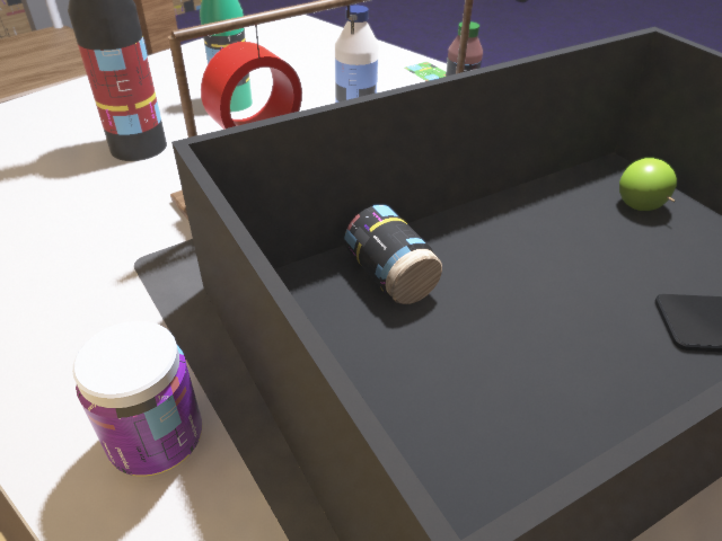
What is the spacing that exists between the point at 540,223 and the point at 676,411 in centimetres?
41.9

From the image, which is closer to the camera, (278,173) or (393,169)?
(278,173)

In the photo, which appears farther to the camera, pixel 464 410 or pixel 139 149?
pixel 139 149

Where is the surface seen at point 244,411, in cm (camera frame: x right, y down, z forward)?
(-9.9, 12.0, 49.8)

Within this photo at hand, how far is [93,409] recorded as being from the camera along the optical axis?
0.400m

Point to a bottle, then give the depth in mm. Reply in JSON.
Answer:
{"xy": [355, 59], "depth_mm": 804}

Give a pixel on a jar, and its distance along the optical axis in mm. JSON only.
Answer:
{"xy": [138, 397], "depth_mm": 393}

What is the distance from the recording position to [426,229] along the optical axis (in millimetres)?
686

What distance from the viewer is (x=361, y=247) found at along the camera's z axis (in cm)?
59.0

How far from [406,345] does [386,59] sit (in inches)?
26.94

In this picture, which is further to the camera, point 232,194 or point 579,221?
point 579,221

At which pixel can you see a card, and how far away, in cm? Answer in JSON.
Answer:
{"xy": [425, 71], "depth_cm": 102.6}

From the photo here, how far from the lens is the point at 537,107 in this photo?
68.8 centimetres

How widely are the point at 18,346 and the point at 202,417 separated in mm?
200

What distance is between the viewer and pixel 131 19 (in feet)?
2.277

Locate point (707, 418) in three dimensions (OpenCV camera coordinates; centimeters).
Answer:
(17.9, 7.7, 30.5)

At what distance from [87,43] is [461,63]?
1.505ft

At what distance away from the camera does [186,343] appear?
55.4 centimetres

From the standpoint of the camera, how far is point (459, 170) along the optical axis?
2.248 feet

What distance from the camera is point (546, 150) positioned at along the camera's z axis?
745 mm
